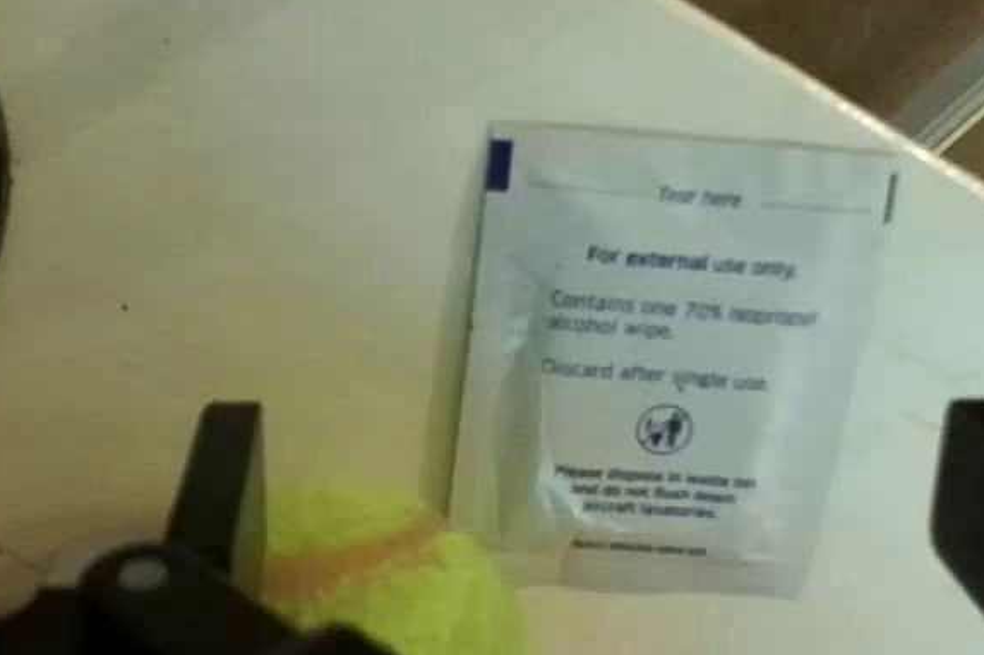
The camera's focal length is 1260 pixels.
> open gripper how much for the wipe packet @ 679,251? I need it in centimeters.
6.2 centimeters
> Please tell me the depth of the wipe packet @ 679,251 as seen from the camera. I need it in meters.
0.195 meters
